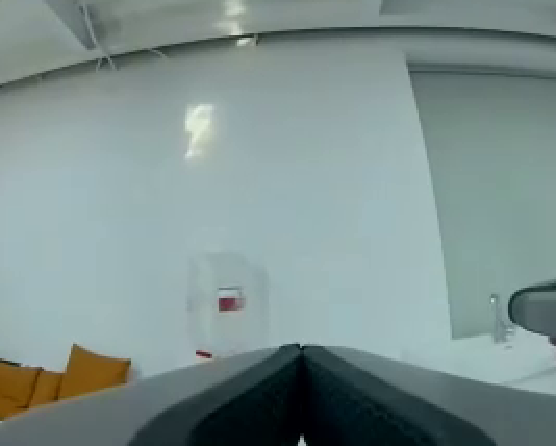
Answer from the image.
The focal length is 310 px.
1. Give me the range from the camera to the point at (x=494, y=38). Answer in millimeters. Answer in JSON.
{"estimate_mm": 1740}
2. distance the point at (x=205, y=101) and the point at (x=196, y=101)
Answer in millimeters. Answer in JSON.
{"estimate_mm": 56}
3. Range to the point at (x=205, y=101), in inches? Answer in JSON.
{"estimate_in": 73.0}
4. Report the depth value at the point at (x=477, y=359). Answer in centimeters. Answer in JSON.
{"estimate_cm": 137.1}
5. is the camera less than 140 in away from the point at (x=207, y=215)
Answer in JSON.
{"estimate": true}
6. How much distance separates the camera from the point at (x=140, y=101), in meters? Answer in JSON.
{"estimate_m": 1.904}
